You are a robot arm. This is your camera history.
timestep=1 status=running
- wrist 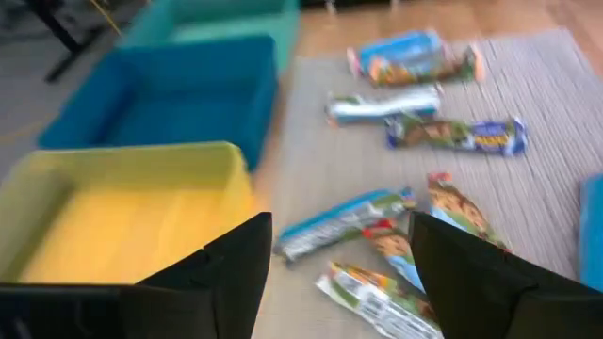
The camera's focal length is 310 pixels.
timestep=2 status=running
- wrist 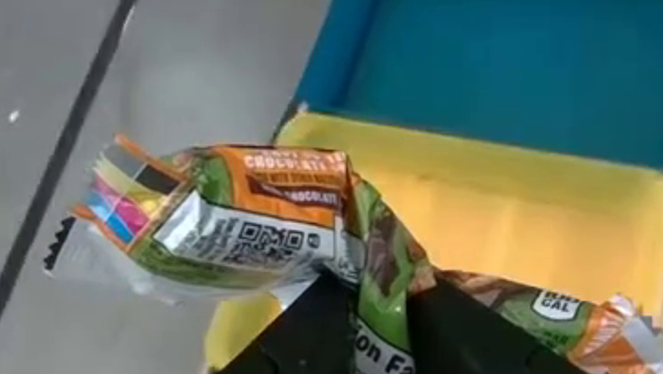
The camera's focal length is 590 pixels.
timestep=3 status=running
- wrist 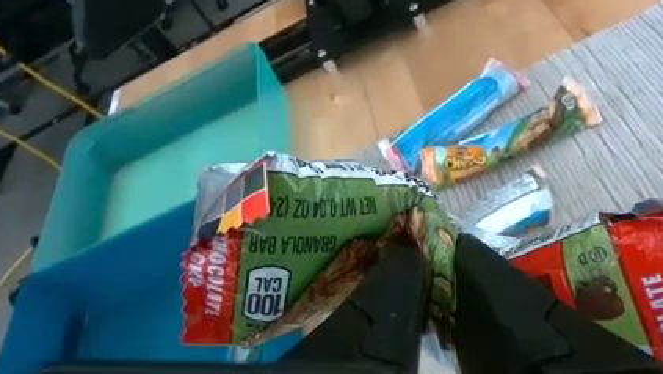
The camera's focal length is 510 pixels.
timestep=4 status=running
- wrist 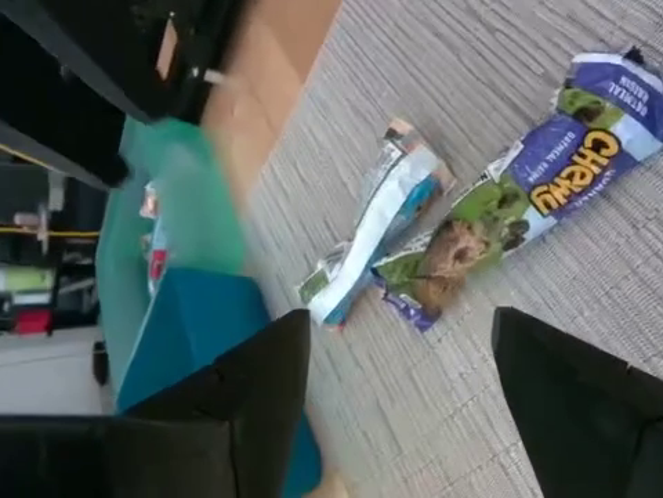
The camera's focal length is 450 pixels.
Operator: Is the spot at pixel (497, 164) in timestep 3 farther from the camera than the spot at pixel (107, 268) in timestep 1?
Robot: yes
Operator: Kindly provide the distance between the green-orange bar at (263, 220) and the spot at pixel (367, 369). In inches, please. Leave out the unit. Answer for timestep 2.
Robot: 1.2
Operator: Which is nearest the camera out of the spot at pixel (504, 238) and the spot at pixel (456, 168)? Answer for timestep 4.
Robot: spot at pixel (504, 238)
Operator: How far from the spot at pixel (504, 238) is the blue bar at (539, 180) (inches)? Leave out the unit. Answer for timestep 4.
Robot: 1.0
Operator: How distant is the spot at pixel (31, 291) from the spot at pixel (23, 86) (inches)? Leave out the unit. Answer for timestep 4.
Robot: 100.9
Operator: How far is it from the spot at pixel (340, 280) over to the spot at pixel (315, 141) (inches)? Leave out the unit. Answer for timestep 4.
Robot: 4.2
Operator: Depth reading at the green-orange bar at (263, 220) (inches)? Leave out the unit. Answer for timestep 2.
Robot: 3.9
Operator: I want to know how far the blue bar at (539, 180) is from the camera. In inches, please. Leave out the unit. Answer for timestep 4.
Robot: 6.0
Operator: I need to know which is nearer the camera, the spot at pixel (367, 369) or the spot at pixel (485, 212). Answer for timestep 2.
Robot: spot at pixel (367, 369)
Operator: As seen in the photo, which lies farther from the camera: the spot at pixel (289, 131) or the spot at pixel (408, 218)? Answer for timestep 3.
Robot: spot at pixel (289, 131)
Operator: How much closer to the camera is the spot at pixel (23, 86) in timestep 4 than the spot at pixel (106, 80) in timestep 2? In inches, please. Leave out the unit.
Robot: 69.6
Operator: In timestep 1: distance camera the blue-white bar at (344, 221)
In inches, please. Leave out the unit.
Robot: 10.6
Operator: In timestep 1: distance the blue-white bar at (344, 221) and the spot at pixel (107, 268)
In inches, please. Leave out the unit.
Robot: 9.6
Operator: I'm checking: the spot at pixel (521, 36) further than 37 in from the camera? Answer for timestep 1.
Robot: no
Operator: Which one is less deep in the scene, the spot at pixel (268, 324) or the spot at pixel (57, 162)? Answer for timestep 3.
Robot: spot at pixel (268, 324)
